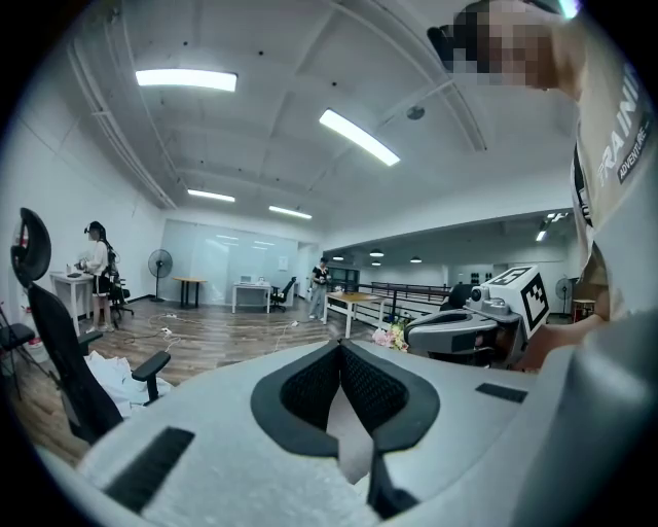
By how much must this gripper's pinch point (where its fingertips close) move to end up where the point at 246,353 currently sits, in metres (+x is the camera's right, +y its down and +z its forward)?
(-1.228, 1.197, 1.703)

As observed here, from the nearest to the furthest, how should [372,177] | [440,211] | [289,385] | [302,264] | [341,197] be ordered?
1. [289,385]
2. [440,211]
3. [372,177]
4. [341,197]
5. [302,264]

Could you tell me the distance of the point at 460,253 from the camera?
3.953 meters

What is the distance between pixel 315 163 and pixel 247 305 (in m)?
4.362

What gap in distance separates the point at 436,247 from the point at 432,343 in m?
5.444

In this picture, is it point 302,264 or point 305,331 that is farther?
point 302,264

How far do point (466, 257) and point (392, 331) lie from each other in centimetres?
470.4

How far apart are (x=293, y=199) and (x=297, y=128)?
8.226ft

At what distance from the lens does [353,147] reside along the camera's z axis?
275.8 centimetres

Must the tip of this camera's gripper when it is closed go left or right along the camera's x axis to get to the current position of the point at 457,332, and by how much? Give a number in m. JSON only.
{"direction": "right", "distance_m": 0.121}

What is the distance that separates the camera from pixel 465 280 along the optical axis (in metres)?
3.797

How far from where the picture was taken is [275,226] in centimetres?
490.9

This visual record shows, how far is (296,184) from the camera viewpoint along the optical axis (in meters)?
4.297

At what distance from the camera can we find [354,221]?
14.606 ft

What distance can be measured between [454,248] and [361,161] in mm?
3735

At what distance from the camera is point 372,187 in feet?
12.387

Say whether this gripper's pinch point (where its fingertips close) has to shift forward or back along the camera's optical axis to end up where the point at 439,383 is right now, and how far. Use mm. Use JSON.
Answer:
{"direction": "back", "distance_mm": 63}

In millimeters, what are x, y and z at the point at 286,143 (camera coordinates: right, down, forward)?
(-1019, -2551, 2750)

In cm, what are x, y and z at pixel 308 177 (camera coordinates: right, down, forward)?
(-69.6, -236.4, 392.8)

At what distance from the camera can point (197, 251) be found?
3711 millimetres

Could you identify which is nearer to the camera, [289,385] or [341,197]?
[289,385]

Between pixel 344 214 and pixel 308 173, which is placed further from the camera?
pixel 344 214

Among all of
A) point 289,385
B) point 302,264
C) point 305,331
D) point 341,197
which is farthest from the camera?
point 302,264

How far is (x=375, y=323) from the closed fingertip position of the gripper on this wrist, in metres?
3.867

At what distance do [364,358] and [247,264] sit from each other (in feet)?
16.808

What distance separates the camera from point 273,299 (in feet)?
13.964

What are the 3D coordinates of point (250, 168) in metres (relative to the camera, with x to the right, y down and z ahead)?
(-2.248, -2.554, 3.493)
